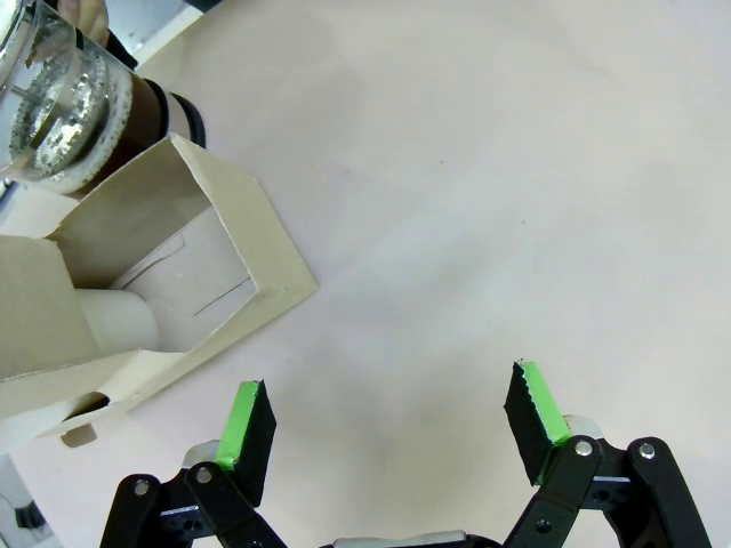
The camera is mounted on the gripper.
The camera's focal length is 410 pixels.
**So how far away from us is the dark drink in this picture?**
Estimated at 20.1 cm.

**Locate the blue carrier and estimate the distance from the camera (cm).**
I can't find the blue carrier in this picture.

**Where in the image do you see a brown cardboard carrier, and how far from the camera (in cm)?**
(216, 247), 25.8 cm

